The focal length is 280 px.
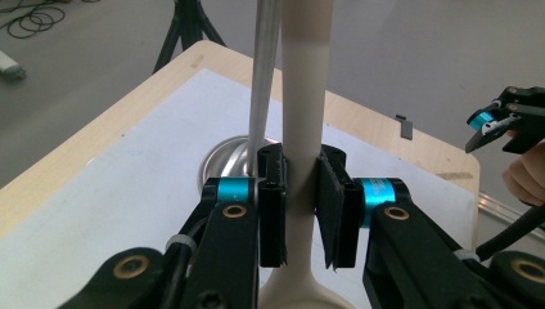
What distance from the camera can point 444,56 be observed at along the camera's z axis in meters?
1.82

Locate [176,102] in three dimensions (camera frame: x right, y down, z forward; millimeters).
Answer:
(-159, -87, 463)

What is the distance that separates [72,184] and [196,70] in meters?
0.29

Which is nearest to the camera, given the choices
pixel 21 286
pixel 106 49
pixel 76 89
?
pixel 21 286

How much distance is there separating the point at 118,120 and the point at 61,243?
0.20 meters

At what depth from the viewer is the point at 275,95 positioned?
19.79 inches

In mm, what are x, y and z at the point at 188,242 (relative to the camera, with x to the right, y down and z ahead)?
(-20, 21, 66)

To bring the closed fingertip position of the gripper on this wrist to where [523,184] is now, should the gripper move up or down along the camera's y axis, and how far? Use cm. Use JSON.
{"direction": "down", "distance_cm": 2.1}

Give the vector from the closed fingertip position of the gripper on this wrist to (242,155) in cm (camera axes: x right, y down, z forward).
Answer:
(-5.3, -0.7, 29.1)

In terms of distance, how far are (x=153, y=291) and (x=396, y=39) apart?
2.17 meters

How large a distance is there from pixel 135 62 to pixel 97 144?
49.52 inches

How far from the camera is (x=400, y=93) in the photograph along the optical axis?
5.067 ft

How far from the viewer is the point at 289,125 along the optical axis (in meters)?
0.10

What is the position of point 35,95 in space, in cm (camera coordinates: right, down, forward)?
(-108.7, -26.8, 126.7)

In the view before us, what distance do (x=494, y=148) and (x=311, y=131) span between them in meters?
1.67

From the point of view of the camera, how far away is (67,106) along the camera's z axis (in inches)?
49.32

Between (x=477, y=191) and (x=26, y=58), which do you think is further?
(x=26, y=58)

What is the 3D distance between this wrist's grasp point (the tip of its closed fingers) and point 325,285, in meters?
0.26

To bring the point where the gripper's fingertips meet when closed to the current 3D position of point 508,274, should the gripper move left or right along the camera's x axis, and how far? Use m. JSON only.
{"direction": "right", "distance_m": 0.035}

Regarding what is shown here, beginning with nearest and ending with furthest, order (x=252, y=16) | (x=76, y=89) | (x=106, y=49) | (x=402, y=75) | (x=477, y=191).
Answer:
(x=477, y=191) → (x=76, y=89) → (x=106, y=49) → (x=402, y=75) → (x=252, y=16)

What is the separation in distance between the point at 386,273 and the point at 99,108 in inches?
57.85

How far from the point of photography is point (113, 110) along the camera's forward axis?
0.46 m

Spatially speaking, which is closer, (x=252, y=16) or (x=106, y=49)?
(x=106, y=49)

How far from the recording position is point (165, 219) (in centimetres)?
34.6

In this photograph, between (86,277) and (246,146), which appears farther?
(246,146)

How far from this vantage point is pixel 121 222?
0.34 m

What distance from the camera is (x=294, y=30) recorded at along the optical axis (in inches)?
3.26
